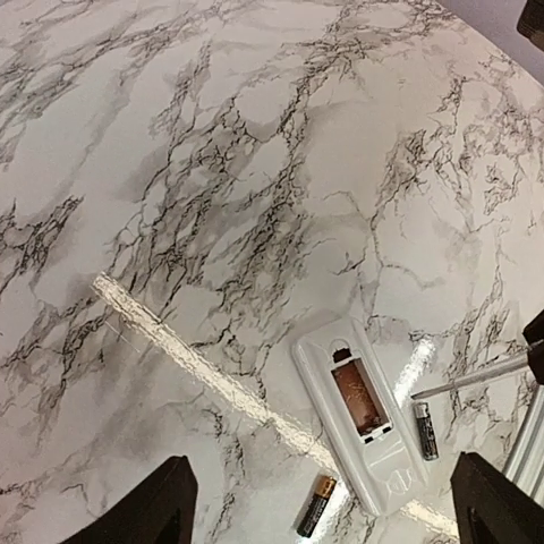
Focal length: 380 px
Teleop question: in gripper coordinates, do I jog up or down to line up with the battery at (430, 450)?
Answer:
You'd move down.
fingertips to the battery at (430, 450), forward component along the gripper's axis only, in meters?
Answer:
0.108 m.
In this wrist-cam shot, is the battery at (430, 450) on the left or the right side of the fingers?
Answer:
Right, judging by the image.
